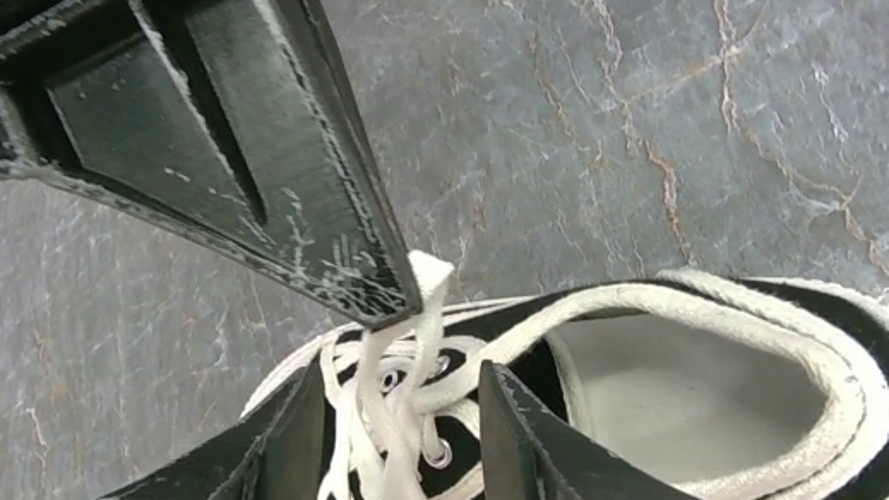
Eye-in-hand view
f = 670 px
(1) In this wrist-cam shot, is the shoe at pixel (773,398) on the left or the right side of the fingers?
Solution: right
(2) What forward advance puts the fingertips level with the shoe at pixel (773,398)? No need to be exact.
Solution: 9mm
